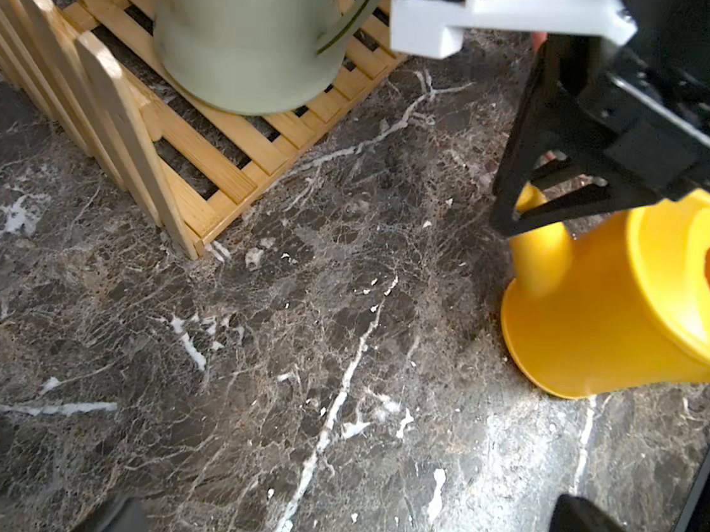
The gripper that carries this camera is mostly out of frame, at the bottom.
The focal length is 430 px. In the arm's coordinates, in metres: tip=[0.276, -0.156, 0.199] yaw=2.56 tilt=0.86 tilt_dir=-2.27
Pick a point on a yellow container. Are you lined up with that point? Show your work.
Yellow container: at (655, 299)
Going straight down, the gripper lands at: (306, 478)
Error right in the image ≈ 0.156 m
Error up in the image ≈ 0.075 m
Image right, in the arm's axes = (cos(yaw), sin(yaw)) = (cos(2.56), sin(2.56)) = (-0.836, 0.549)
Image up, in the arm's axes = (-sin(yaw), cos(yaw)) = (-0.549, -0.836)
Move = error right · image right + error up · image up = 0.156 · (-0.836, 0.549) + 0.075 · (-0.549, -0.836) = (-0.172, 0.023) m
Goal = tip + move = (0.276, -0.156) + (-0.172, 0.023) = (0.104, -0.133) m
Distance to move = √((-0.172)² + 0.023²) = 0.174 m
Lined up (within 0.02 m)? 0.174 ≥ 0.02, so no
